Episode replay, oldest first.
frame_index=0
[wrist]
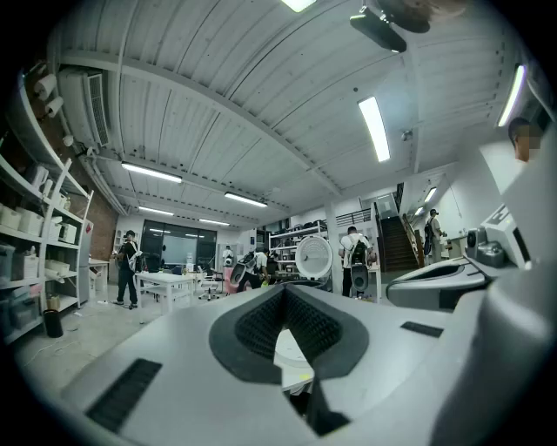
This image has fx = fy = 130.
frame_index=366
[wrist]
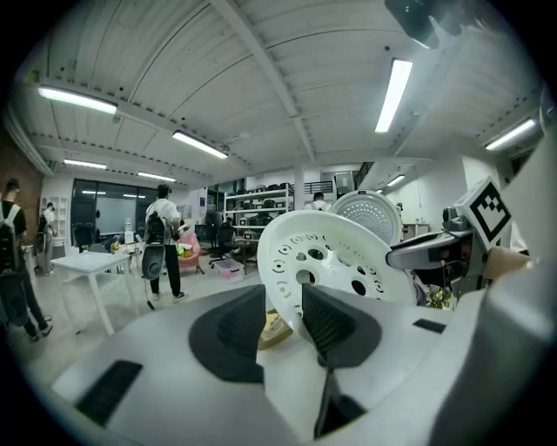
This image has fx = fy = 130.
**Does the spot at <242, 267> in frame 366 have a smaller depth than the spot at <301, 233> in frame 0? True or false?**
true

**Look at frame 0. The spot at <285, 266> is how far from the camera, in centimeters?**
approximately 418 cm

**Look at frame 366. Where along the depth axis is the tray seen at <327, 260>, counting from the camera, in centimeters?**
approximately 16 cm

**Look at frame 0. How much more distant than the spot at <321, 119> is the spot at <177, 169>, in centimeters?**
approximately 74 cm

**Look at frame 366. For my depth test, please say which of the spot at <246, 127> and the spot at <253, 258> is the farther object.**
the spot at <253, 258>

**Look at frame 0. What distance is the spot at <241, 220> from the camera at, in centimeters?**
approximately 531 cm

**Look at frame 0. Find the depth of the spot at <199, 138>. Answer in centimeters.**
approximately 170 cm

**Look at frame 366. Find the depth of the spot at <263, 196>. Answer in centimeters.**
approximately 347 cm

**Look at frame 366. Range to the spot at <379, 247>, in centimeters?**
approximately 17 cm

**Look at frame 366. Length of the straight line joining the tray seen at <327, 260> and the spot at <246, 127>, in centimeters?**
approximately 274 cm

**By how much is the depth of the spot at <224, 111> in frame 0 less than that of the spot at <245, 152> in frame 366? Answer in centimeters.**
179 cm

